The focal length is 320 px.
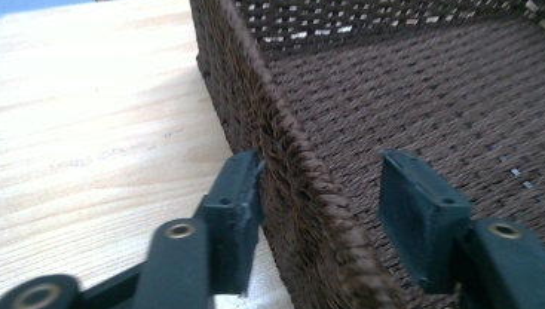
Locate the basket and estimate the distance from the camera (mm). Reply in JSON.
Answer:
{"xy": [434, 91], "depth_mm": 273}

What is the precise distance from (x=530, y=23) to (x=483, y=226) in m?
0.41

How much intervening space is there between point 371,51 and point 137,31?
0.23 meters

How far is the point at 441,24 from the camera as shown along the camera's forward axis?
333 millimetres

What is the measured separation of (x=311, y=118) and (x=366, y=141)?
0.04m

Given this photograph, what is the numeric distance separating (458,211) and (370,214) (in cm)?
13.8

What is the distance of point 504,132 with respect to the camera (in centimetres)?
24.9

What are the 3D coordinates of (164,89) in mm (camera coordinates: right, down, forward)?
(-92, -55, 276)

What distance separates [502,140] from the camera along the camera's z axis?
245 mm

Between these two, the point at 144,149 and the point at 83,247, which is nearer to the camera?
the point at 83,247

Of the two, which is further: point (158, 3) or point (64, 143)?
point (158, 3)

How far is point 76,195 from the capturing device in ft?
0.70

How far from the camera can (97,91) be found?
27.3 cm

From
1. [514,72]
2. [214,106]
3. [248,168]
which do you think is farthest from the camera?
[514,72]

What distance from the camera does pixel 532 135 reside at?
249mm

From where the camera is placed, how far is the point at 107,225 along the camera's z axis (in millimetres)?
203

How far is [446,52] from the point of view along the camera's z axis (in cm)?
30.6

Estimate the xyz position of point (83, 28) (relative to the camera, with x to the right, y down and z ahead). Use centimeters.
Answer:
(-18.5, -12.4, 32.2)
